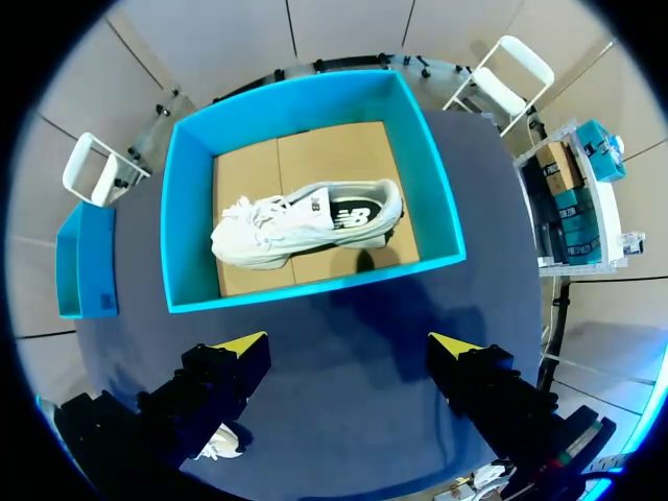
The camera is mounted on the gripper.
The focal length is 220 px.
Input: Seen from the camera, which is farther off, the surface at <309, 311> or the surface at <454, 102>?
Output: surface at <454, 102>
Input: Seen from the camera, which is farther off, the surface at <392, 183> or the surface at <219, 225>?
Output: surface at <219, 225>
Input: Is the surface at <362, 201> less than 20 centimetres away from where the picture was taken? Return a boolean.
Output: false
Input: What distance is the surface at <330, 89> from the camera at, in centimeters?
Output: 26.9
